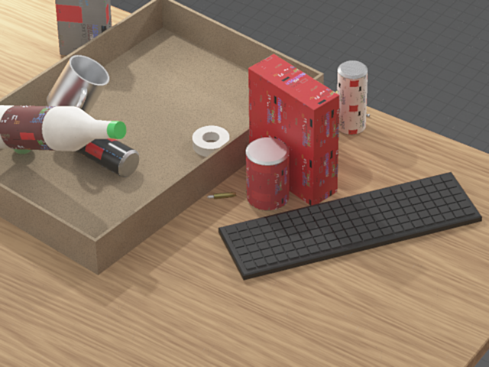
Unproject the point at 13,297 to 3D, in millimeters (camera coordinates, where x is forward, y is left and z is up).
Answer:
(3295, 381, -188)

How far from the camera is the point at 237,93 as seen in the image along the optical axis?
371.1cm

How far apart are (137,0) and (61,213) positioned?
2.19 m

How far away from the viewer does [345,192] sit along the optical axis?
11.461 ft

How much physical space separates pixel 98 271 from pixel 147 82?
1.743 ft

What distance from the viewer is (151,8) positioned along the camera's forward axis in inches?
150.51

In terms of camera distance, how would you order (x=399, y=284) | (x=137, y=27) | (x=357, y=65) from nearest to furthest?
(x=399, y=284)
(x=357, y=65)
(x=137, y=27)

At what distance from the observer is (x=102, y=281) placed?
332.3 cm

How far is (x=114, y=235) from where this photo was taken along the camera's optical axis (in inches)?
130.84

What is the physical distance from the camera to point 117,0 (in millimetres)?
5569

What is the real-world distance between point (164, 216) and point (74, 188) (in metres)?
0.19

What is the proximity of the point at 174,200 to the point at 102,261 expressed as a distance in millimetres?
182

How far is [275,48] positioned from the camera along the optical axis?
538.4cm

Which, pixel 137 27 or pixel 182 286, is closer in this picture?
pixel 182 286

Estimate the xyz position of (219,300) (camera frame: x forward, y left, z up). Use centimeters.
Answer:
(328.4, 4.1, -19.3)

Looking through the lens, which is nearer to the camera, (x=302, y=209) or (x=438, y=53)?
(x=302, y=209)

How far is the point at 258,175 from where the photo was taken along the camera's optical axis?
340.5 cm
